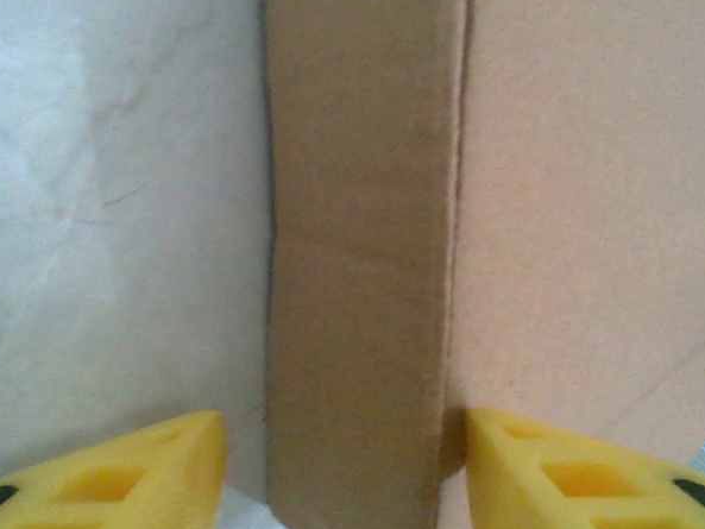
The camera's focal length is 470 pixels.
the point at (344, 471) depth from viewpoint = 10 centimeters
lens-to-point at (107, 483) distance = 7 centimeters
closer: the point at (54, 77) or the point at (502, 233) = the point at (54, 77)
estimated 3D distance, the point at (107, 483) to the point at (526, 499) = 6 centimeters
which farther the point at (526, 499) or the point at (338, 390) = the point at (338, 390)
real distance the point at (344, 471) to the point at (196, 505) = 3 centimeters
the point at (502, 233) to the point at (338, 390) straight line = 5 centimeters
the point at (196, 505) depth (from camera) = 8 centimeters
